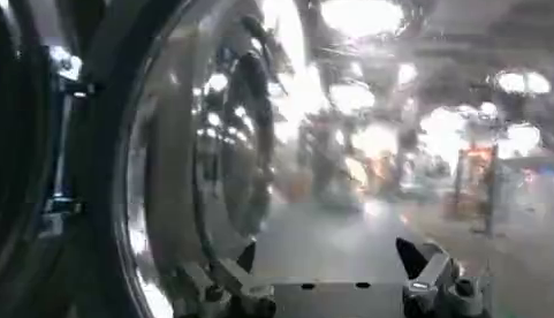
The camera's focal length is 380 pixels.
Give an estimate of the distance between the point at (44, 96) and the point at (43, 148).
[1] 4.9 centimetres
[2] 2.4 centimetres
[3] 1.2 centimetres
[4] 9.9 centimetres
1
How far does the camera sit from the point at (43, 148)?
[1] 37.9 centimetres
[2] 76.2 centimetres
1
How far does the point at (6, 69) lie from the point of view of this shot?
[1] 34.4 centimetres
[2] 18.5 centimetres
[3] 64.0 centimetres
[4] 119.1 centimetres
1
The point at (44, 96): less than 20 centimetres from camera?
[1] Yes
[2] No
2
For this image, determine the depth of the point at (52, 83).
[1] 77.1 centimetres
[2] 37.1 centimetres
2
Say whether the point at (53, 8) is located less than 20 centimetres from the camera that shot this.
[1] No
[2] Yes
1
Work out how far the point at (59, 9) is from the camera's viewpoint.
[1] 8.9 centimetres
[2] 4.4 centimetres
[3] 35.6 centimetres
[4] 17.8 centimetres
3
